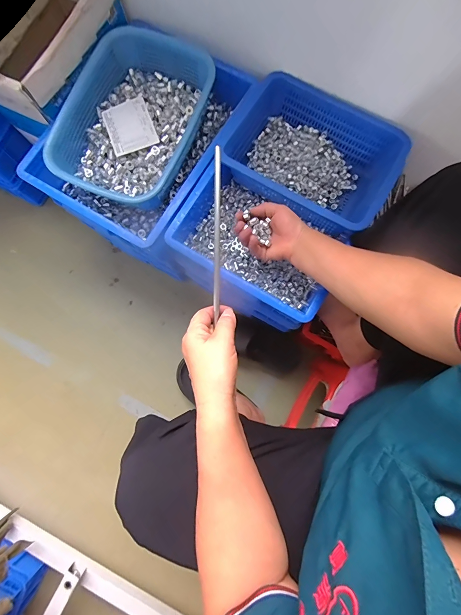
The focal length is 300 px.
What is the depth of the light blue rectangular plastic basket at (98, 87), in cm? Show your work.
Endpoints: (166, 34), (96, 194)
Real size ≈ 35.5 cm
Size in pixels = √((166 - 96)² + (194 - 34)²) = 175 px
Distance from the camera = focal length · real size / size in pixels = 300 · 35.5 / 175 = 60.9 cm
